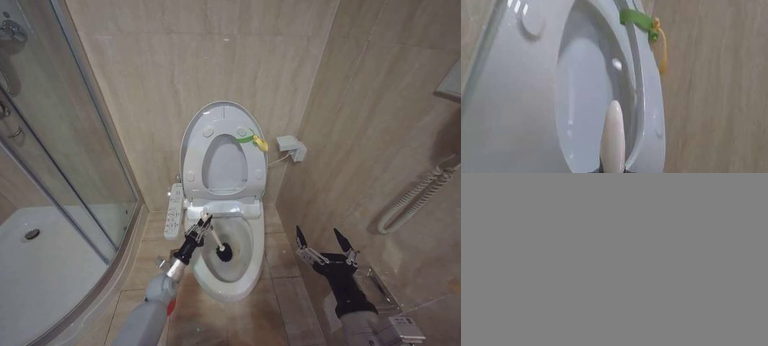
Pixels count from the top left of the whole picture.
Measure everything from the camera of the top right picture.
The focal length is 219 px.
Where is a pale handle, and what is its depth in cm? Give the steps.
Location: (613, 148)
Edges: (600, 152), (625, 152)
Span in pixels = 625 − 600 = 25 px
Actual span ≈ 2.2 cm
Depth = focal length × actual span ÷ span in pixels = 219 × 2.2 ÷ 25 = 19.3 cm
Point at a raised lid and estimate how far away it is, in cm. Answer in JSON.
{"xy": [515, 108], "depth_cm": 27.6}
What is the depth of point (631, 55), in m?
0.489
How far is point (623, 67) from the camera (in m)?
0.503
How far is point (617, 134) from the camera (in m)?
0.197
